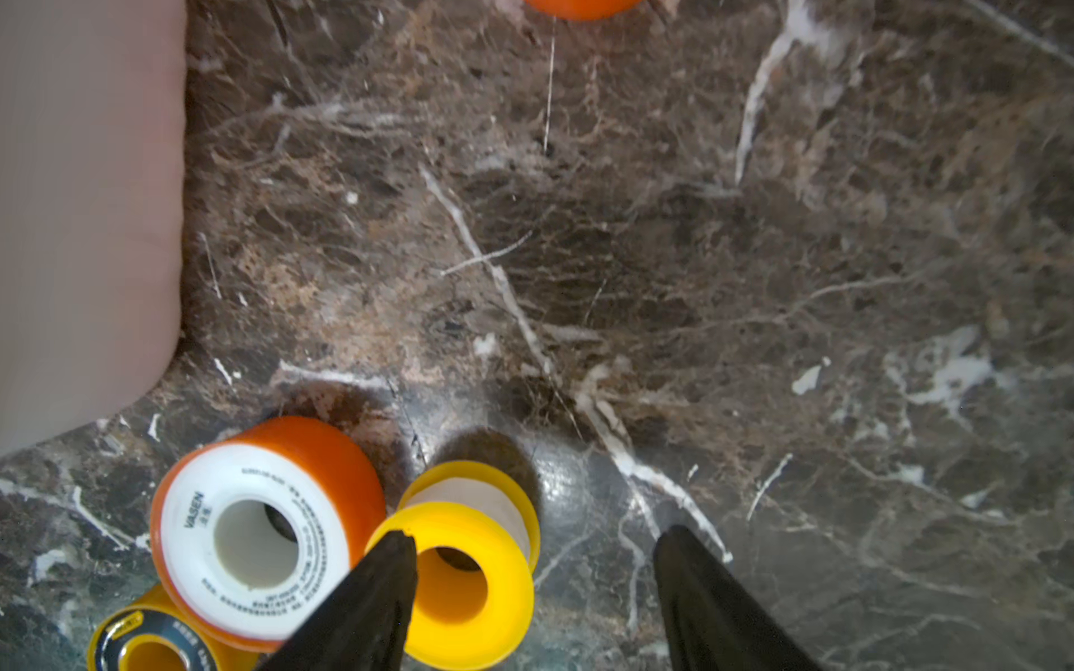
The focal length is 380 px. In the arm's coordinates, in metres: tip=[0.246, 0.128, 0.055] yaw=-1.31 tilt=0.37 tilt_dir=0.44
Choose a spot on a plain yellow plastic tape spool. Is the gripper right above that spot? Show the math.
Plain yellow plastic tape spool: pixel (512, 586)
Going straight down, the gripper lands at: (545, 464)
Offset right in the image ≈ -0.008 m
Offset up in the image ≈ -0.028 m
Image right, in the arm's axes = (cos(yaw), sin(yaw)) = (cos(-1.31), sin(-1.31)) = (0.258, -0.966)
Image up, in the arm's axes = (-sin(yaw), cos(yaw)) = (0.966, 0.258)
Move = offset right × image right + offset up × image up = -0.008 × (0.258, -0.966) + (-0.028) × (0.966, 0.258) = (-0.029, 0.001) m
Goal = tip + move = (0.246, 0.128) + (-0.029, 0.001) = (0.217, 0.129) m
Distance to move = √((-0.029)² + 0.001²) = 0.029 m
Lined up (within 0.02 m)? 0.029 ≥ 0.02, so no
